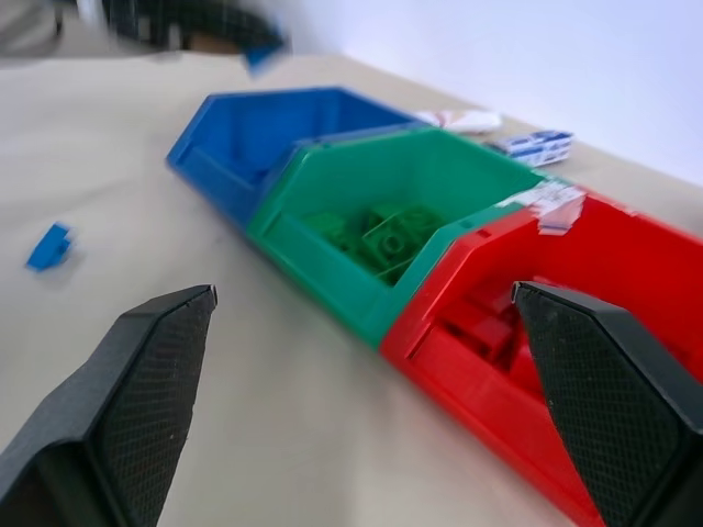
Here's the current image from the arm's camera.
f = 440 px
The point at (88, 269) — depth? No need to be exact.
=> 0.26 m
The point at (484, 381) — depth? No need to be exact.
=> 0.19 m
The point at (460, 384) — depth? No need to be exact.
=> 0.19 m
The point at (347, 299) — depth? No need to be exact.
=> 0.22 m
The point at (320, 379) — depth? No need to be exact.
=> 0.22 m
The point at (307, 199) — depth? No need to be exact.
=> 0.28 m
